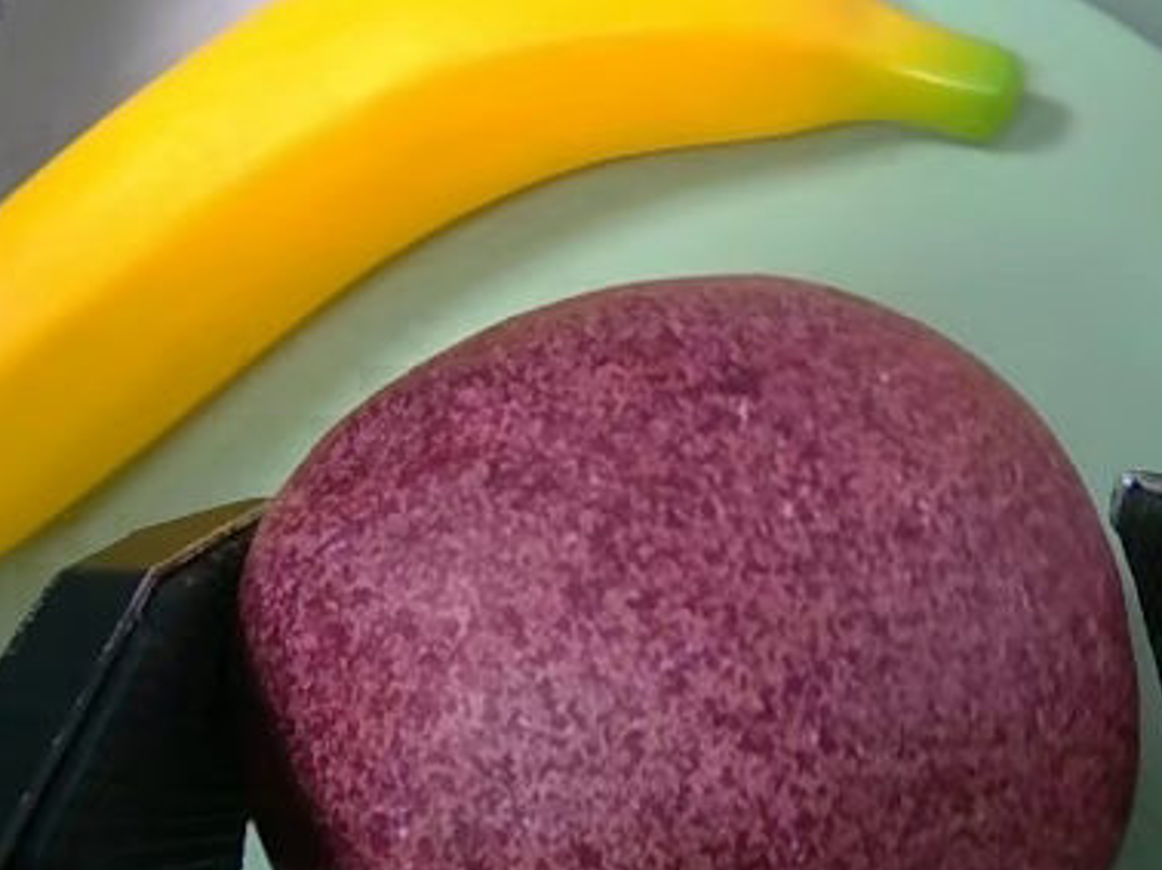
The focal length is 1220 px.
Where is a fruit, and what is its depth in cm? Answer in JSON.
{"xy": [683, 684], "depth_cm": 6.6}
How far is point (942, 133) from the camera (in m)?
0.148
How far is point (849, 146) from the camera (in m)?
0.152
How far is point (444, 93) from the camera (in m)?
0.151
